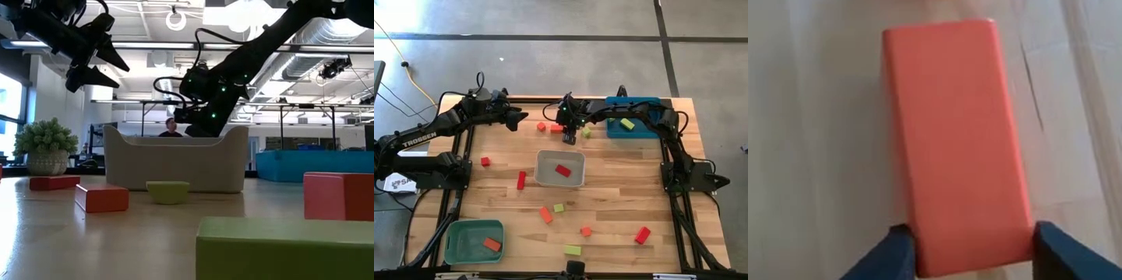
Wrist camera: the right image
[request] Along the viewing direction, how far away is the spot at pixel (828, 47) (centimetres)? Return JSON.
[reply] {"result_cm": 13.8}
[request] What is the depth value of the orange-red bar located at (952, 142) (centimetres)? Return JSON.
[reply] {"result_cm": 10.3}
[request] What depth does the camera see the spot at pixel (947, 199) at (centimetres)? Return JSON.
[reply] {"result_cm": 10.0}
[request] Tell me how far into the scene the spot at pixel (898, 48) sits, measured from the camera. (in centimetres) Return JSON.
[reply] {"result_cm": 10.8}
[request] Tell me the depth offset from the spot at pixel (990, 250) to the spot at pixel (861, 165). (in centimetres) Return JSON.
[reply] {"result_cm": 3.4}
